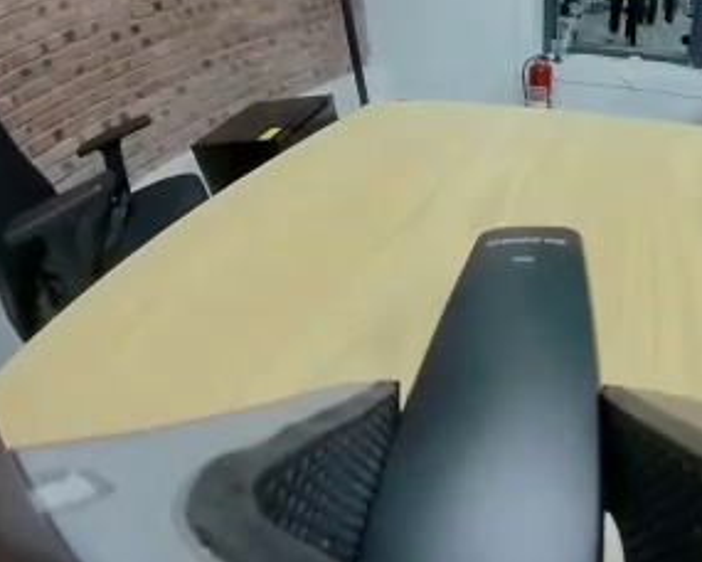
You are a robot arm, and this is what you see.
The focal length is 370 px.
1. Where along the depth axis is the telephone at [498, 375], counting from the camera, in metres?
0.096 m
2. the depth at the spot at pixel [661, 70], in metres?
1.224 m
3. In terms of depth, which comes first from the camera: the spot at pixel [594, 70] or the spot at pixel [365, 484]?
the spot at pixel [365, 484]
